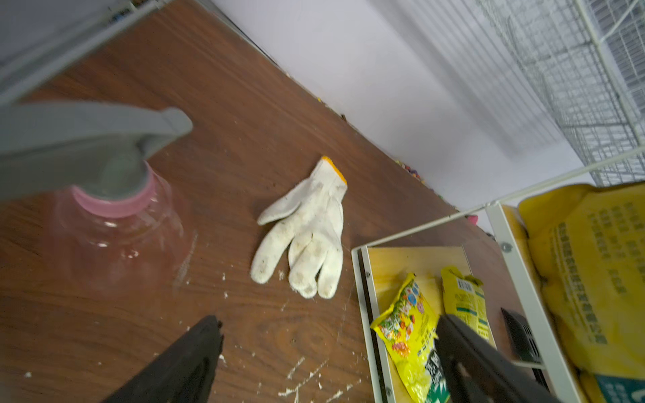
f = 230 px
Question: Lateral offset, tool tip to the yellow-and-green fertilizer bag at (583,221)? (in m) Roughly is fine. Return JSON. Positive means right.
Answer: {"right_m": 0.18}

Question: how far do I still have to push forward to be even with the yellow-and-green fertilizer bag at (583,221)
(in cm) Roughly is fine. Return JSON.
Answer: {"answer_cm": 7}

